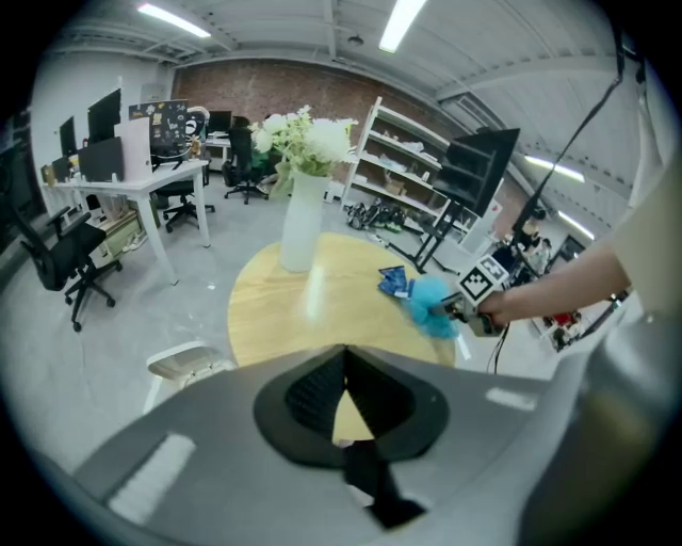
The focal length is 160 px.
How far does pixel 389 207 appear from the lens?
2.774m

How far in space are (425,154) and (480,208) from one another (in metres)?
2.036

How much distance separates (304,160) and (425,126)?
3875 mm

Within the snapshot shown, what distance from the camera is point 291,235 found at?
1.139 ft

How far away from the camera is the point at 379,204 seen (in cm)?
270.2

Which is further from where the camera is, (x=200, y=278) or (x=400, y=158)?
(x=400, y=158)

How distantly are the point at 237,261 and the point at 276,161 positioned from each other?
1.949 meters

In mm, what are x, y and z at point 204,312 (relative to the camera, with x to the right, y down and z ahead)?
(-907, 307, 840)

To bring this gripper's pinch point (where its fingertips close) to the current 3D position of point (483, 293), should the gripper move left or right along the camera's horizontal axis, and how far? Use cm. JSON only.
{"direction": "right", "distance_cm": 26.0}

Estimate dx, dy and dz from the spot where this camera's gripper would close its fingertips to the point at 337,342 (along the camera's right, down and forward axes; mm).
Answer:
(-18, 97, 188)

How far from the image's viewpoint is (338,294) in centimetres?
39.1

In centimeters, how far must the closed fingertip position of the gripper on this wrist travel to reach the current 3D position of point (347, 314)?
25.4

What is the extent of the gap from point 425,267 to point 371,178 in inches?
76.69

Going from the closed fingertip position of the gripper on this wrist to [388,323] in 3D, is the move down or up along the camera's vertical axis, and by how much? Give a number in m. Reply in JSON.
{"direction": "down", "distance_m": 0.085}

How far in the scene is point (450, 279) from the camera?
2258 mm

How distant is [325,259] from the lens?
0.478 meters

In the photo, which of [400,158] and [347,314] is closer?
[347,314]

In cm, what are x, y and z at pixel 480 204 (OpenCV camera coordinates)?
(106.6, -48.1, 97.4)

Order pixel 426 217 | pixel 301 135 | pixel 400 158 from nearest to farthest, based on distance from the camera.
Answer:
1. pixel 301 135
2. pixel 400 158
3. pixel 426 217

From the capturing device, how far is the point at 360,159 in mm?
2684

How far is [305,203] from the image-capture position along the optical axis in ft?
0.995

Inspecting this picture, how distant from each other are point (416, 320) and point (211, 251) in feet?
5.410

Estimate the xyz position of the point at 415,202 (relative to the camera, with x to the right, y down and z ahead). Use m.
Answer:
(1.442, -1.276, 2.910)

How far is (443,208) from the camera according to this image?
10.102 ft

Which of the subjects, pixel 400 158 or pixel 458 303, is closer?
pixel 458 303

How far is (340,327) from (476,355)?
1.964 m

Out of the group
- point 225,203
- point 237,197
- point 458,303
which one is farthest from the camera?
point 237,197
